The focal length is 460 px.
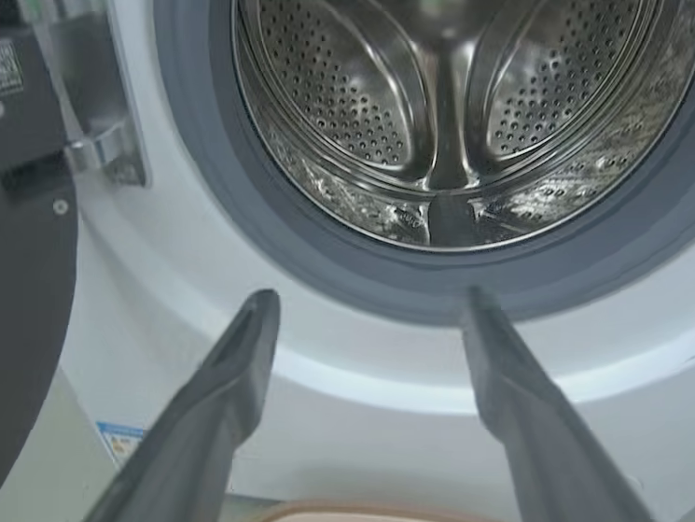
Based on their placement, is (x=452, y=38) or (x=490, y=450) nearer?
(x=490, y=450)

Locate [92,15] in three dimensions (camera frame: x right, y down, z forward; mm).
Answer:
(-132, -128, 247)

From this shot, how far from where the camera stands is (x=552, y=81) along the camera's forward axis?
0.593 m

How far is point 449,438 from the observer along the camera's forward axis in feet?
1.292

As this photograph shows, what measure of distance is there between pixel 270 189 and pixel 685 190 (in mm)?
267

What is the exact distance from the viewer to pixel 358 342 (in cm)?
36.9

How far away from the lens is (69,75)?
267mm

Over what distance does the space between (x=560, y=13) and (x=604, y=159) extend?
187 millimetres

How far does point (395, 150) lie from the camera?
0.680 meters

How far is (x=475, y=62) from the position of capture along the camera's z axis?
59.1 centimetres

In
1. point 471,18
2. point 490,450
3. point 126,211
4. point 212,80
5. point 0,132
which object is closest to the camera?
point 0,132

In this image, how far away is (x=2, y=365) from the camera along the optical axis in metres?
0.250

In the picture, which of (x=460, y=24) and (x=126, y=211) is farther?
(x=460, y=24)

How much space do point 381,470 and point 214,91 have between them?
362mm

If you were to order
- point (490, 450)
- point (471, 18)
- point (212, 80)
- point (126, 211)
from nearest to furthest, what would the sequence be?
point (212, 80) → point (126, 211) → point (490, 450) → point (471, 18)

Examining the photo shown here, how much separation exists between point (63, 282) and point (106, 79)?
0.386ft

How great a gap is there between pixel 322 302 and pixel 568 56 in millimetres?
479

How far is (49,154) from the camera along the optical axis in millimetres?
243

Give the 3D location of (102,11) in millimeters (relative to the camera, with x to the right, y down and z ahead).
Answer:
(-127, -129, 246)

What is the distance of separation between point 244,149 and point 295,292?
10.8 cm

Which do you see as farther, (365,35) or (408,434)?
(365,35)

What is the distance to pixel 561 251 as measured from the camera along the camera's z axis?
0.336m

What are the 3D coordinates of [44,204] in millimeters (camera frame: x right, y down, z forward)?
(-157, -29, 247)
